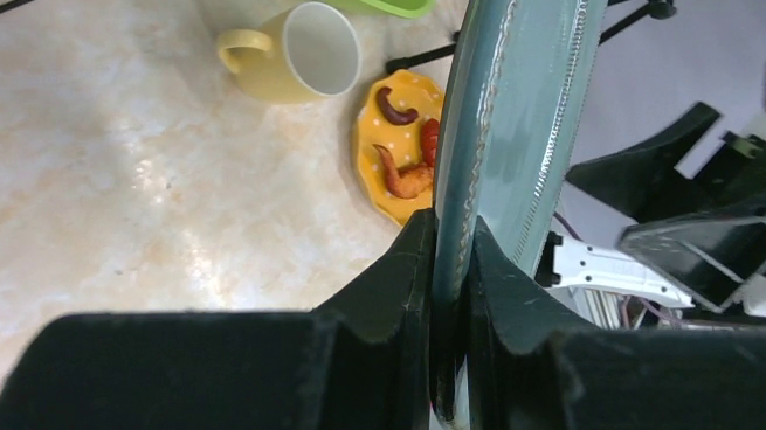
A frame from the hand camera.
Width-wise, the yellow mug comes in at 0.072 m.
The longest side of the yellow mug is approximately 0.114 m.
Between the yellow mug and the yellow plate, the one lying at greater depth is the yellow plate.
